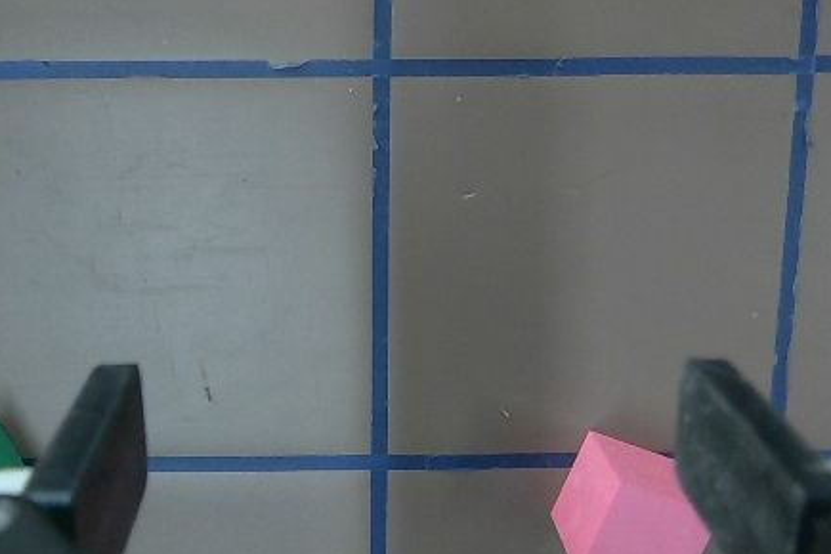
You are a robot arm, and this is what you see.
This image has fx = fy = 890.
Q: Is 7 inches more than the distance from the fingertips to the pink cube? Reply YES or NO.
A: NO
